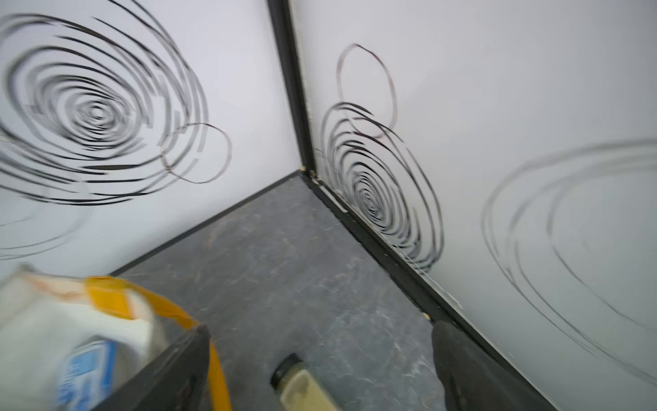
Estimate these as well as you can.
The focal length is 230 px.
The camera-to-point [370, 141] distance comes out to 35.3 cm.
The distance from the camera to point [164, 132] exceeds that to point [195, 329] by 31.0 cm.
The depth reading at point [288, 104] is 48.8 cm.
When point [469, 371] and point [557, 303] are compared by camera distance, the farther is point [557, 303].
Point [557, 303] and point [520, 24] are 22.7 cm apart.
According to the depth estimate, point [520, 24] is 15.3 cm from the camera.
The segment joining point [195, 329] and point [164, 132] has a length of 41.5 cm.
